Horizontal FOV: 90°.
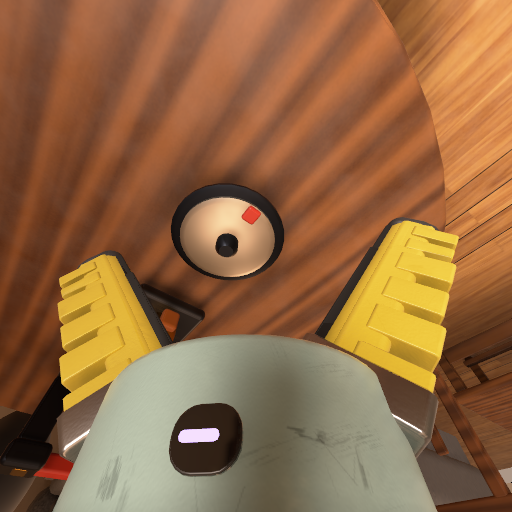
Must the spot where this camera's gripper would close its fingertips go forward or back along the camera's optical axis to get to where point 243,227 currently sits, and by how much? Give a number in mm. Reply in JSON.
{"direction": "forward", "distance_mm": 169}

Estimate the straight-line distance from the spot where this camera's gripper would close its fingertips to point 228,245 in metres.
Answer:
0.166

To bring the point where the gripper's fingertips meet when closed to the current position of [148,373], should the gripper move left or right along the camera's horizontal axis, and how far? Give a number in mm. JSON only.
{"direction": "left", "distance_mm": 17}

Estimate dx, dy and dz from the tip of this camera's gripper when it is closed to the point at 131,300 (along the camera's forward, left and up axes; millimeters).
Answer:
(-34, 40, -12)

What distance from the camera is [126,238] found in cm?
33.9

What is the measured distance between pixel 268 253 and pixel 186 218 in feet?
0.342

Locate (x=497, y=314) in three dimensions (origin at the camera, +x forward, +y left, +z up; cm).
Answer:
(161.3, -153.6, -37.2)

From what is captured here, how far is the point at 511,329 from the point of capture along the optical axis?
127.4 centimetres

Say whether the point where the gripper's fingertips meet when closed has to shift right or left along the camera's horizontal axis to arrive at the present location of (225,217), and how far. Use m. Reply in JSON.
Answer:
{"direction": "left", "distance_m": 0.032}

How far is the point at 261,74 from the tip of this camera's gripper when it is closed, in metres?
0.203

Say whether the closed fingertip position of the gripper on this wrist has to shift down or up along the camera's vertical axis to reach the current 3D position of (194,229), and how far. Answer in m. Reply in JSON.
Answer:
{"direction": "up", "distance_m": 0.033}

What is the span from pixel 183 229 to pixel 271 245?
0.104 meters

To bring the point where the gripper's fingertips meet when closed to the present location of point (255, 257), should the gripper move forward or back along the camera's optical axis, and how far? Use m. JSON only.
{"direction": "forward", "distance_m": 0.195}

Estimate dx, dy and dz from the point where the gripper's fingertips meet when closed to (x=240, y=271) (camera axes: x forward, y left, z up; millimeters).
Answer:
(209, 18, -17)

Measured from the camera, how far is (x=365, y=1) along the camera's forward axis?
203mm

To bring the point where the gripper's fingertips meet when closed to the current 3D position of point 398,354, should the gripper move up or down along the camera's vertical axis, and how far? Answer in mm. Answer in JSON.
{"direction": "down", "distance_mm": 21}

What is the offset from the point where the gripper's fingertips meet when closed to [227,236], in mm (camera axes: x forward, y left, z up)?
(168, 31, 25)

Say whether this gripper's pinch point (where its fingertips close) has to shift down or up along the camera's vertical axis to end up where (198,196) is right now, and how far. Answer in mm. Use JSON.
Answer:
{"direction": "up", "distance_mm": 66}

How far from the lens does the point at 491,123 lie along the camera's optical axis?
0.957m

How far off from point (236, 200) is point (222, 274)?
10.6cm
